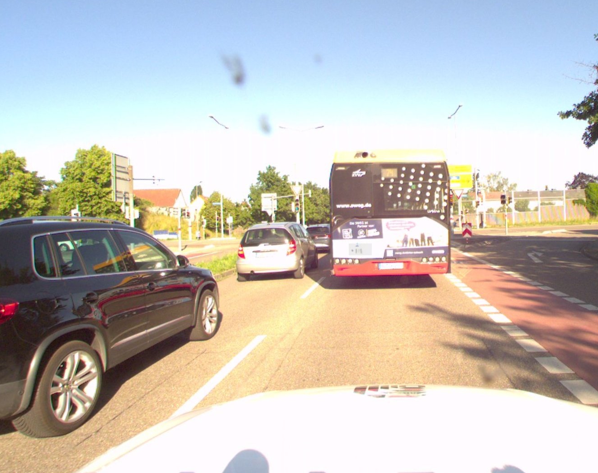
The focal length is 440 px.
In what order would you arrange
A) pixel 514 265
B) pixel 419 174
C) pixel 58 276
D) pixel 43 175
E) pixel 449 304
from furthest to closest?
1. pixel 43 175
2. pixel 514 265
3. pixel 419 174
4. pixel 449 304
5. pixel 58 276

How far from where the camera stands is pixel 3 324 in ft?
11.4

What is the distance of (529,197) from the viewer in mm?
59043

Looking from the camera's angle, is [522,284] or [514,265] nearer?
[522,284]

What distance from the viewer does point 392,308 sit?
7560 mm

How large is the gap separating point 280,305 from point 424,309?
8.81 feet

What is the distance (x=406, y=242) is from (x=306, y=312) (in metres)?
2.73

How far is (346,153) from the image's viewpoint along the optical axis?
30.4 ft

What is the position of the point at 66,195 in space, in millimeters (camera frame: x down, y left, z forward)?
(-5211, 27744, 61077)

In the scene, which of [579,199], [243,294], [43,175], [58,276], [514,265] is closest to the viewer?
[58,276]

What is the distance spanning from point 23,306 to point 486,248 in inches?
778

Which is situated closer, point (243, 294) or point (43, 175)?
point (243, 294)

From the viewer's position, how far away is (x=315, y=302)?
8564 millimetres

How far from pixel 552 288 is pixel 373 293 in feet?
12.6

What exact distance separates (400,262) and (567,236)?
23.0 meters

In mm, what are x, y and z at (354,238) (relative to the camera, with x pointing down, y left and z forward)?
(37, -1245, 9166)

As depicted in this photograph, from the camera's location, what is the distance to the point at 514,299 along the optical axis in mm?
7587

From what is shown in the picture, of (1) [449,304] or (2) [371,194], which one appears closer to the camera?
(1) [449,304]

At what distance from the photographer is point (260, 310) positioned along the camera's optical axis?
8084 mm

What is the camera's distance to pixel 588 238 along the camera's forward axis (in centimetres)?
2288

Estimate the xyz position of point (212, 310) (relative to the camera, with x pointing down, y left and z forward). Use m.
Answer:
(1.02, 1.12, 6.56)

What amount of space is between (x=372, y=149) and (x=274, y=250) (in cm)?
419

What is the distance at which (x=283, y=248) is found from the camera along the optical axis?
1192 centimetres
